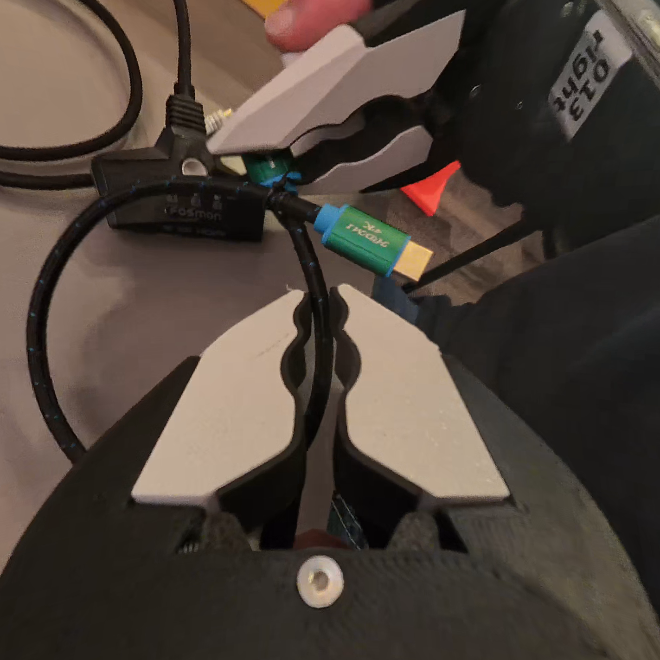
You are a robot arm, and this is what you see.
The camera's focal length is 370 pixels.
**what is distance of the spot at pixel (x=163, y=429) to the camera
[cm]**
7.4 cm

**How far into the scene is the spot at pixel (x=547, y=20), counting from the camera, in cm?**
14.6 cm

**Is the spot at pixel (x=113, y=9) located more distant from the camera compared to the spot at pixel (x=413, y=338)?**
yep

